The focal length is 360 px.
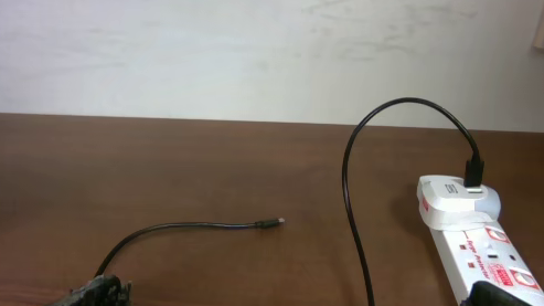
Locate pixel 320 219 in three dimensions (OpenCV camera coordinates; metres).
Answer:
(0.054, 0.073, 0.391)

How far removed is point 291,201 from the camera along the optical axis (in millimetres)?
423

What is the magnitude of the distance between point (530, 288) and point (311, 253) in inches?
7.24

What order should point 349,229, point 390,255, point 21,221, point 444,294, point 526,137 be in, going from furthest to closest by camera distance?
point 526,137
point 21,221
point 349,229
point 390,255
point 444,294

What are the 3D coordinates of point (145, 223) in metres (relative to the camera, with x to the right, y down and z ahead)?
(-0.135, 0.076, 0.393)

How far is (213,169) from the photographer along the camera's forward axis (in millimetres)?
494

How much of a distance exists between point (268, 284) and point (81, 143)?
409 mm

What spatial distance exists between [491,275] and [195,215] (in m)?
0.293

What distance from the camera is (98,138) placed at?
58.5cm

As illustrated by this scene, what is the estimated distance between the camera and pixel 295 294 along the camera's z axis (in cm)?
30.1

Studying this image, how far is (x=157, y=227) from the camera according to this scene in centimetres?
38.5

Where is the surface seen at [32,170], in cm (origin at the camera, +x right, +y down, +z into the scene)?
(-32.0, 2.4, 50.0)

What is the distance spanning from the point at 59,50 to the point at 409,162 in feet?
1.932

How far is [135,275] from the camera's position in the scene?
32.6 centimetres

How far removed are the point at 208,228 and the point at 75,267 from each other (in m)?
0.124

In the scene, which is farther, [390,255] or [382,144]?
[382,144]

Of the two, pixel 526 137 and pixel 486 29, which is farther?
pixel 526 137

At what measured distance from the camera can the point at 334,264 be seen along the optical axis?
330mm

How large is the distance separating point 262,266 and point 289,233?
0.176 ft

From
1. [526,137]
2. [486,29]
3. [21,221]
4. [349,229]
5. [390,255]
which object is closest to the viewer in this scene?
[390,255]

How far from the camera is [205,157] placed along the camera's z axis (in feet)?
1.716

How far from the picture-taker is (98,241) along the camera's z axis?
1.212 ft

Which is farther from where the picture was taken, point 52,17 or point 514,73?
point 52,17
